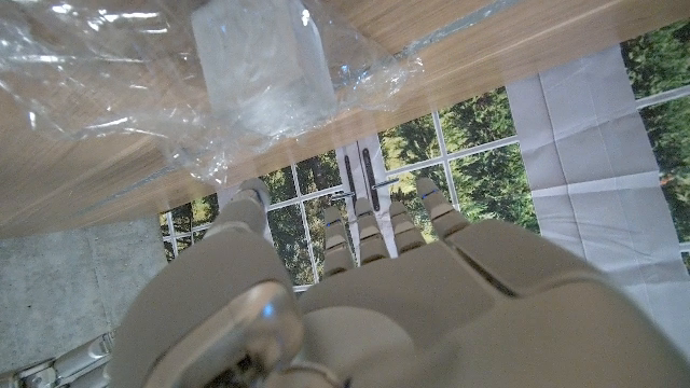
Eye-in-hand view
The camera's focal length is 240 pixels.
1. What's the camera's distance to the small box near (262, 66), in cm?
I'd say 12.4 centimeters.
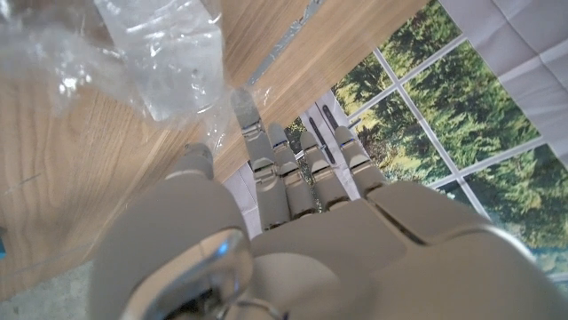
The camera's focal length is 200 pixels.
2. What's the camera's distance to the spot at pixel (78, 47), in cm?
I'd say 13.0 centimeters.
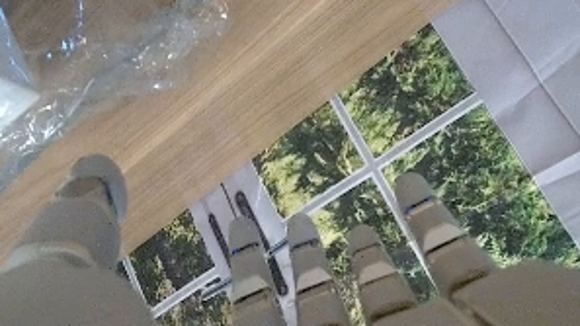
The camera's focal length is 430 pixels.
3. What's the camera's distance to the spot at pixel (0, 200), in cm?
I'd say 29.7 centimeters.
